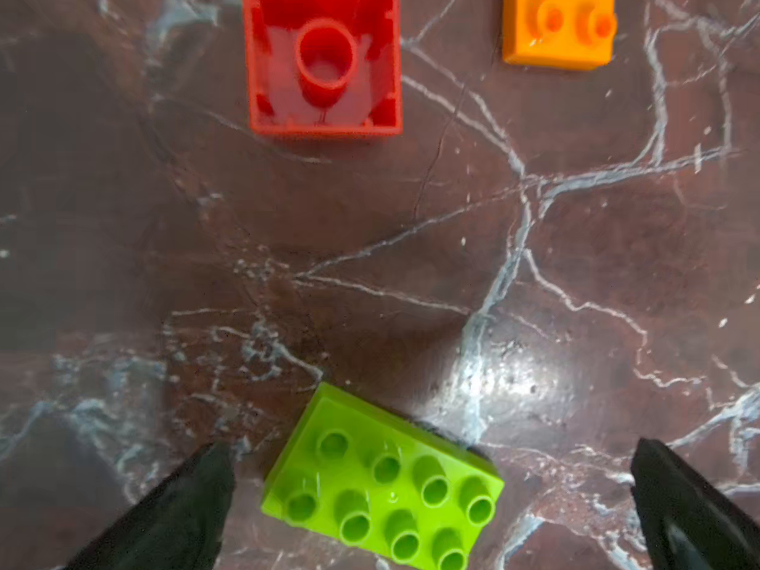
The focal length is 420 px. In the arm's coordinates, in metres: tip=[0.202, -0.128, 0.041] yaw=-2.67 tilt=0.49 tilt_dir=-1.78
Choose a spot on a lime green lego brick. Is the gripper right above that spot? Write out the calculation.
Lime green lego brick: pixel (384, 486)
Where the gripper would land: (396, 394)
Error right in the image ≈ -0.007 m
Error up in the image ≈ -0.016 m
Image right, in the arm's axes = (cos(yaw), sin(yaw)) = (cos(-2.67), sin(-2.67)) = (-0.891, -0.454)
Image up, in the arm's axes = (-sin(yaw), cos(yaw)) = (0.454, -0.891)
Move = error right · image right + error up · image up = -0.007 · (-0.891, -0.454) + (-0.016) · (0.454, -0.891) = (-0.001, 0.017) m
Goal = tip + move = (0.202, -0.128) + (-0.001, 0.017) = (0.201, -0.111) m
Distance to move = √((-0.001)² + 0.017²) = 0.017 m
Lined up (within 0.02 m)? 0.017 < 0.02, so yes
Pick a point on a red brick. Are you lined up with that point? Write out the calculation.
Red brick: pixel (322, 47)
Where the gripper would land: (396, 394)
Error right in the image ≈ -0.020 m
Error up in the image ≈ 0.088 m
Image right, in the arm's axes = (cos(yaw), sin(yaw)) = (cos(-2.67), sin(-2.67)) = (-0.891, -0.454)
Image up, in the arm's axes = (-sin(yaw), cos(yaw)) = (0.454, -0.891)
Move = error right · image right + error up · image up = -0.020 · (-0.891, -0.454) + 0.088 · (0.454, -0.891) = (0.058, -0.069) m
Goal = tip + move = (0.202, -0.128) + (0.058, -0.069) = (0.260, -0.197) m
Distance to move = √(0.058² + (-0.069)²) = 0.090 m
Lined up (within 0.02 m)? 0.090 ≥ 0.02, so no
